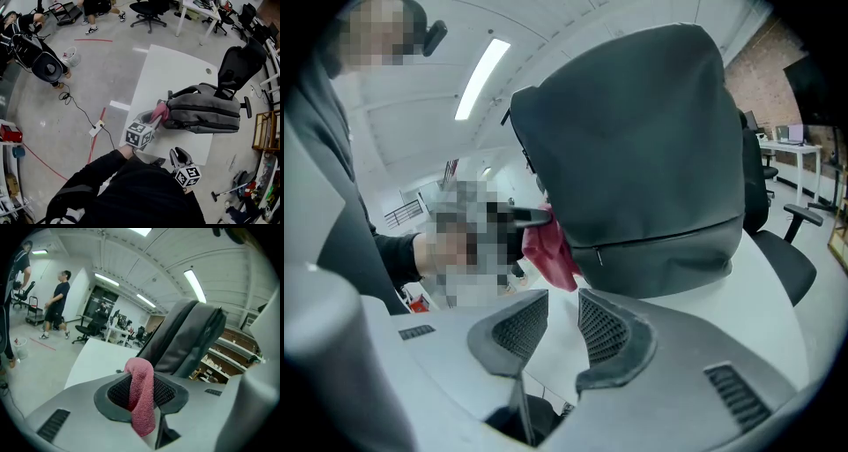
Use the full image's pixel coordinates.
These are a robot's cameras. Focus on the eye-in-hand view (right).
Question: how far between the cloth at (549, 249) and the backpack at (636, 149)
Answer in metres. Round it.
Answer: 0.20 metres.

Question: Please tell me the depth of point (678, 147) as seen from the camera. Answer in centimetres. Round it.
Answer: 10 centimetres.

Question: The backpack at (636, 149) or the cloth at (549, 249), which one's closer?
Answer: The backpack.

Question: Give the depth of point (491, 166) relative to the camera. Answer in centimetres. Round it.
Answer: 421 centimetres.

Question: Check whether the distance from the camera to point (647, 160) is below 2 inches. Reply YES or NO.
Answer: NO.

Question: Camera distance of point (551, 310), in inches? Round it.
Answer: 12 inches.

